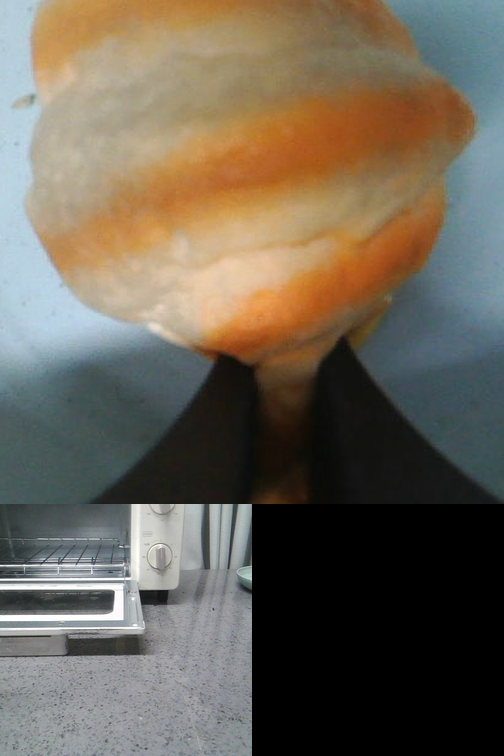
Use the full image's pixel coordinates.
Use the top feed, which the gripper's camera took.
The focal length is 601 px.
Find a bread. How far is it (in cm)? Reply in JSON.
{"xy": [242, 164], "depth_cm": 8.8}
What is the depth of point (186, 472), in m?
0.08
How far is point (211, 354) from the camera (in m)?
0.10
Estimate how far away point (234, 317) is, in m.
0.09
